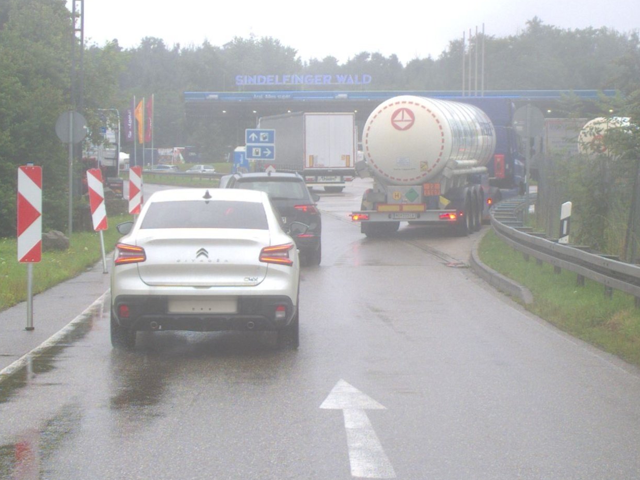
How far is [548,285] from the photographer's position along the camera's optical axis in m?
23.8

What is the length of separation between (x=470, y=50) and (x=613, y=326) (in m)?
21.6

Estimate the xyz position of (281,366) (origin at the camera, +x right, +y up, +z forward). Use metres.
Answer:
(-0.34, -1.10, 15.57)

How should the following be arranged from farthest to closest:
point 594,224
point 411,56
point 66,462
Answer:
point 411,56, point 594,224, point 66,462

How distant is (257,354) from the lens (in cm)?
1586

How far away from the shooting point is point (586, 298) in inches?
882

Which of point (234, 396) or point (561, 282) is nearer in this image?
point (234, 396)

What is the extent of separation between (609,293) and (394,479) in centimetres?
1374

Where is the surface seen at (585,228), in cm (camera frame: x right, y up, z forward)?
(345, 15, 2320)

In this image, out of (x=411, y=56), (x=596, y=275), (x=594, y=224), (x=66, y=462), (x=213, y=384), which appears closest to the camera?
(x=213, y=384)

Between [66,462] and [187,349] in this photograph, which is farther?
[66,462]

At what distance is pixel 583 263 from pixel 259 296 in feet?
28.9

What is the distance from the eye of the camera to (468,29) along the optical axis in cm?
4043

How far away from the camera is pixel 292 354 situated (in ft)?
52.0

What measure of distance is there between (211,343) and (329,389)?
3.80 ft

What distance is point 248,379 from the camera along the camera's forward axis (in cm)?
1553

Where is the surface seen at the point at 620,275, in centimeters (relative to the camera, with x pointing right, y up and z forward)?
(390, -46, 2315)

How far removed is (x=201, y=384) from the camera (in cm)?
1543

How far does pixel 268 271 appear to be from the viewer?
15.6 meters

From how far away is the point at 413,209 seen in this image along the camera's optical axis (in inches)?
1596

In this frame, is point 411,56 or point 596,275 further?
point 411,56

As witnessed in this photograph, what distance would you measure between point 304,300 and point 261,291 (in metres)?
0.44

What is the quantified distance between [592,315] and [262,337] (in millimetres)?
6082
